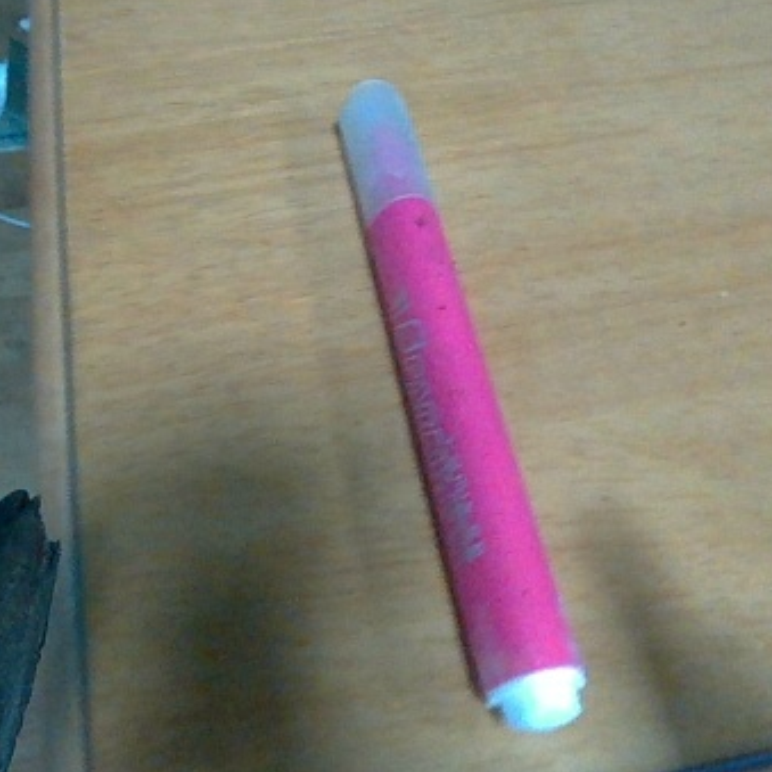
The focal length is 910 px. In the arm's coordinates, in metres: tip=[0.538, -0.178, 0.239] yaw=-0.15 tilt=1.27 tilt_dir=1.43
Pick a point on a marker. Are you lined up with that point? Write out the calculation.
Marker: pixel (456, 406)
Spot straight below the gripper: (378, 715)
Offset right in the picture ≈ 0.013 m
Offset up in the picture ≈ 0.045 m
Picture right, in the arm's axes = (cos(yaw), sin(yaw)) = (cos(-0.15), sin(-0.15)) = (0.989, -0.149)
Picture up, in the arm's axes = (-sin(yaw), cos(yaw)) = (0.149, 0.989)
Move = offset right × picture right + offset up × picture up = 0.013 × (0.989, -0.149) + 0.045 × (0.149, 0.989) = (0.020, 0.043) m
Goal = tip + move = (0.538, -0.178) + (0.020, 0.043) = (0.558, -0.135) m
Distance to move = √(0.020² + 0.043²) = 0.047 m
Lined up (within 0.02 m)? 0.047 ≥ 0.02, so no
